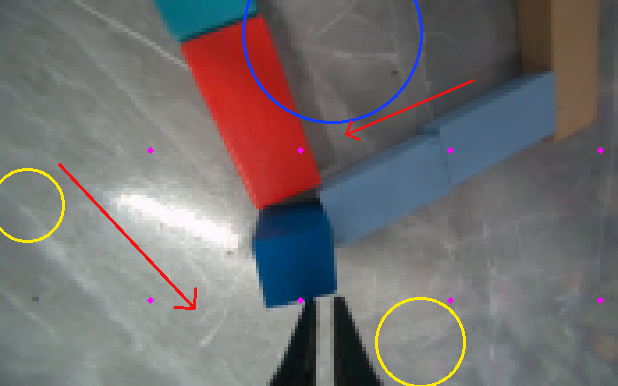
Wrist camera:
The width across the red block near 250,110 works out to 1.1 inches.
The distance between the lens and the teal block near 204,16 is 2.7 inches.
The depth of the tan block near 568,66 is 3.9 inches.
